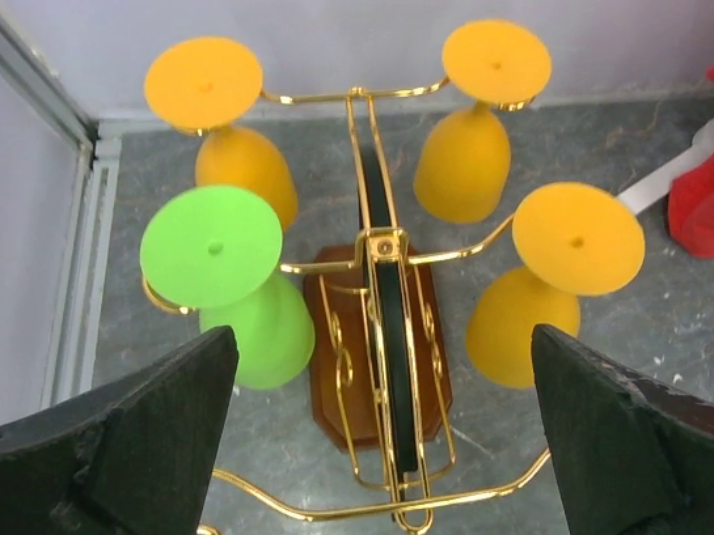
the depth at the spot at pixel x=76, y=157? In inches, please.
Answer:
26.4 inches
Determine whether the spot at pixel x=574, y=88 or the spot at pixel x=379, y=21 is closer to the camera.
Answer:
the spot at pixel x=379, y=21
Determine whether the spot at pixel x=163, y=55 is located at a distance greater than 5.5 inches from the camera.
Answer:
yes
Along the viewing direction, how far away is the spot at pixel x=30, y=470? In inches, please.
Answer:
2.6 inches
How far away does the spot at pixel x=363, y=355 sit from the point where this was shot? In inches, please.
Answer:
19.9 inches
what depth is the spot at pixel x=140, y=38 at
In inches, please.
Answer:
21.5 inches
